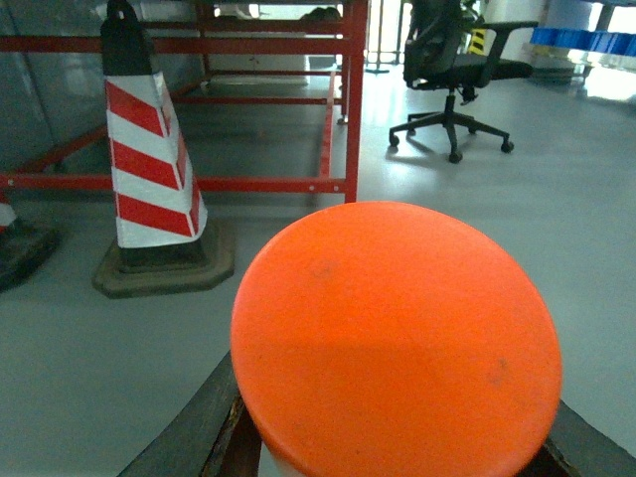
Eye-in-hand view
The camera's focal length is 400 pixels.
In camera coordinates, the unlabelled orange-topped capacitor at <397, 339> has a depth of 2.4 inches.
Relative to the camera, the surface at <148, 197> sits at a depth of 39.5 inches.
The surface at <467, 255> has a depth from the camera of 2.5 inches.
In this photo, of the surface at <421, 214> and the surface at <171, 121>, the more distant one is the surface at <171, 121>.
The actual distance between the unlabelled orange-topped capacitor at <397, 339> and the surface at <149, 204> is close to 41.7 inches.
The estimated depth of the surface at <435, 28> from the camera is 70.4 inches.
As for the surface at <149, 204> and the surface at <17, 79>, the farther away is the surface at <17, 79>.
